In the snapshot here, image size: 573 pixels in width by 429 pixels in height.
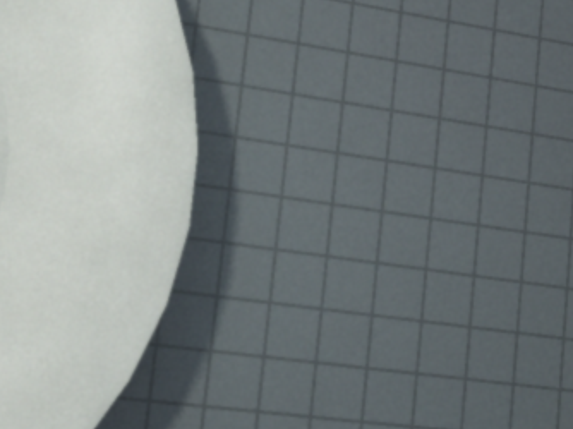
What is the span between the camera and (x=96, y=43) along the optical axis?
16.4 centimetres

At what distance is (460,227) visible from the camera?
20.4cm

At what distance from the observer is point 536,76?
218 millimetres

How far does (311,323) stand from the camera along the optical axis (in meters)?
0.18

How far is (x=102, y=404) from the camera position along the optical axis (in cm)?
14.4

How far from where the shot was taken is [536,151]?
0.21 m

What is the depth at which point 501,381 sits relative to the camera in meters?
0.20

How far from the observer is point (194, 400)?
0.17 meters

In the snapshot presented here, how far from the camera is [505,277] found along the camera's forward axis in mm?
206
